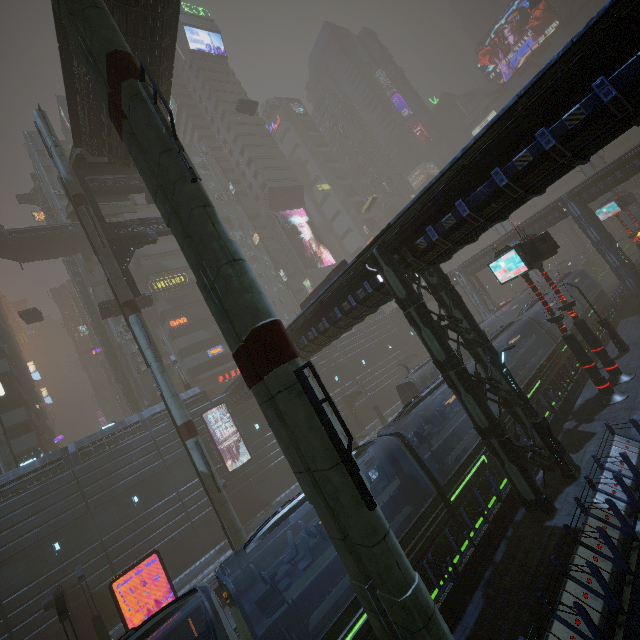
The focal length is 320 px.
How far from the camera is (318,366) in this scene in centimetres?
4144

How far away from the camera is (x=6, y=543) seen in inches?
901

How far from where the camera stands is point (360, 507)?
701cm

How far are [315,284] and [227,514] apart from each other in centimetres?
4693

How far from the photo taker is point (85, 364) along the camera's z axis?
7188 centimetres

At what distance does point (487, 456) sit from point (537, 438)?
241 centimetres

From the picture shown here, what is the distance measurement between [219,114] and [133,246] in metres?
56.8

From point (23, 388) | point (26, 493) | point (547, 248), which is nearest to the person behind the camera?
point (547, 248)

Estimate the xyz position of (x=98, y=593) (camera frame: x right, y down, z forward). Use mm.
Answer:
(-16612, 20513, 24000)

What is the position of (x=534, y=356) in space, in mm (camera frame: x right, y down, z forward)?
(15396, 2620, 22969)

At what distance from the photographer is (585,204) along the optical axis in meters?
31.4

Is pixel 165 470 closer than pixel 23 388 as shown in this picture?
Yes

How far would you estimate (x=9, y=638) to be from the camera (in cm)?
2128

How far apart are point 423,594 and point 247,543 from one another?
5933mm

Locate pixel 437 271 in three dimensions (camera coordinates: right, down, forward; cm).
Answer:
(543, -224, 1478)

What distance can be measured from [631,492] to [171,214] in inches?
643

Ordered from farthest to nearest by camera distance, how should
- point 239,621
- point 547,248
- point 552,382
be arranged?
point 552,382 > point 547,248 > point 239,621

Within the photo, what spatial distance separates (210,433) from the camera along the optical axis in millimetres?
31734

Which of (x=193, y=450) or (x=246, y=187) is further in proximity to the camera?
(x=246, y=187)

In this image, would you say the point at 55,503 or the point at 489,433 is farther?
the point at 55,503

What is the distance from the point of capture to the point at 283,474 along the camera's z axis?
112 ft

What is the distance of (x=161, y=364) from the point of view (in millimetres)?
20875

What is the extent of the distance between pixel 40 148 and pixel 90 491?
50.2 m
